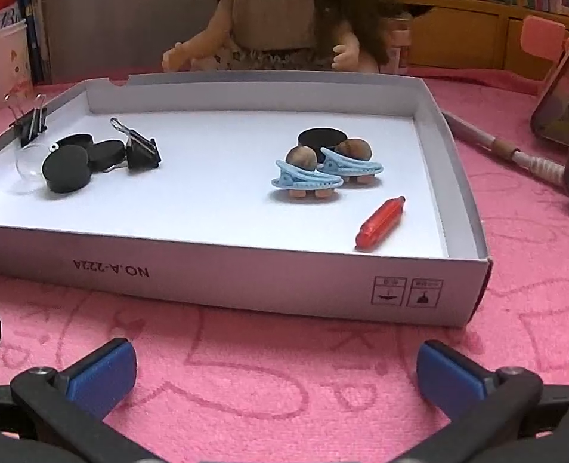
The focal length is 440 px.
Operator: At which pixel can you see a black disc, and how far away, in inches?
Robot: column 323, row 137, 11 in
Operator: How far apart are the surface at column 257, row 3 and the surface at column 361, row 228 in real space, point to point? Round it.
Robot: Approx. 11 in
